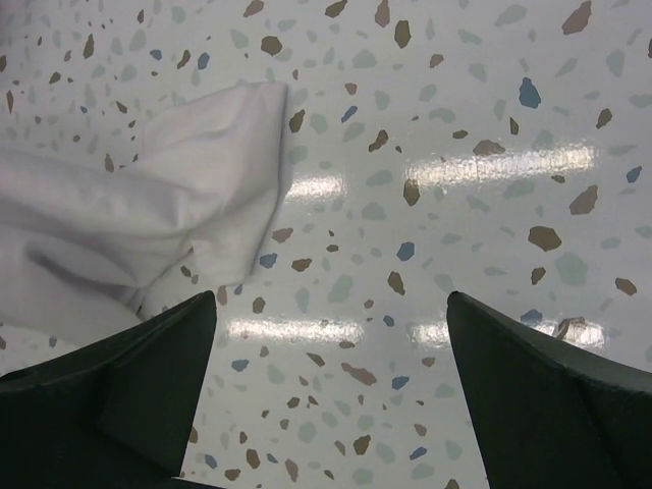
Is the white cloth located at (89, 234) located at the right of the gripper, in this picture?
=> no
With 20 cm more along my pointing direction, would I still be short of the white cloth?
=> no
